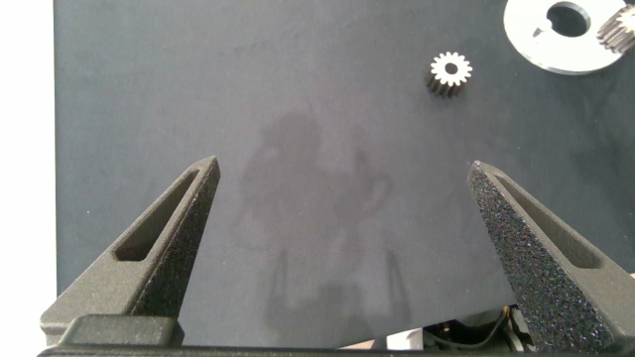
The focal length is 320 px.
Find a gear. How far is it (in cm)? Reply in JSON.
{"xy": [450, 68], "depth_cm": 35.2}
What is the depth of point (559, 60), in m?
0.37
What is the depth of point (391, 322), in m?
0.30
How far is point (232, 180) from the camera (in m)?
0.35
